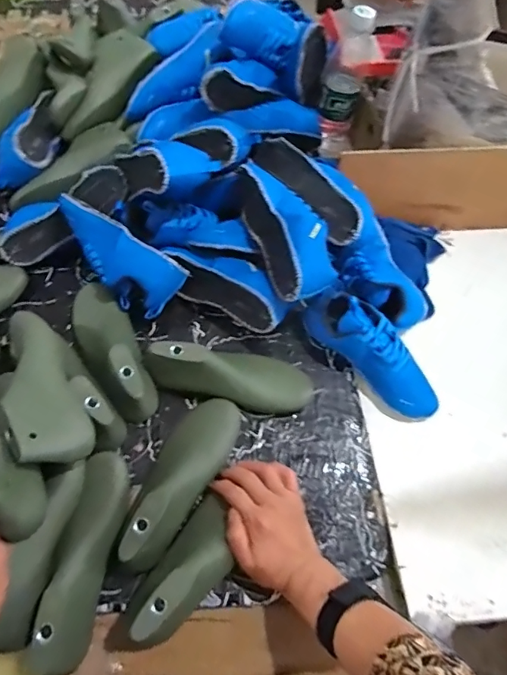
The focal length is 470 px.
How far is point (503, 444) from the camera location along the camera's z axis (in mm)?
650

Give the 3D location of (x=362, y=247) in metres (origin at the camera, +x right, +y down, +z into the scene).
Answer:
(0.153, -0.131, 0.679)

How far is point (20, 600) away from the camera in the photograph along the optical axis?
0.459 metres

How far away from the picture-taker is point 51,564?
485 millimetres

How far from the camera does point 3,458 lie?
1.450 ft

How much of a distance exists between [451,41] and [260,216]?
0.308 m

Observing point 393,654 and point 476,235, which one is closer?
point 393,654

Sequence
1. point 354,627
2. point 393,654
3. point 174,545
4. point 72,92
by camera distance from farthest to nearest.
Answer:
point 72,92 → point 174,545 → point 354,627 → point 393,654

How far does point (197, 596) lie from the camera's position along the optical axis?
48.7 cm

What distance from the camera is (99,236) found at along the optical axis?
0.619 m

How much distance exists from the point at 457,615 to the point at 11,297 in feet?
2.228

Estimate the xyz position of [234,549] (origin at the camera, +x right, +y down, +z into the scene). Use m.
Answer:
(-0.021, 0.212, 0.494)

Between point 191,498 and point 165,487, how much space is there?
0.157 ft

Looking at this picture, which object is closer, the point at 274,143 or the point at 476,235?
the point at 274,143

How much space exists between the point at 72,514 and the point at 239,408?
0.225 m

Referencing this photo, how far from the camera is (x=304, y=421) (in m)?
0.622

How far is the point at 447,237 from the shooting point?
2.668 ft

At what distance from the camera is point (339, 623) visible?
0.439m

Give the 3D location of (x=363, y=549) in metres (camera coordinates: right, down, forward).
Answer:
(0.122, 0.236, 0.563)

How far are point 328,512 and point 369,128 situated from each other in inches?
24.06

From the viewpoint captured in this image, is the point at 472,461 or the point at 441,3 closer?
the point at 441,3

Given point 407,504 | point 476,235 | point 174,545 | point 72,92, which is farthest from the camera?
point 476,235

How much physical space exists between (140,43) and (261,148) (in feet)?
0.990
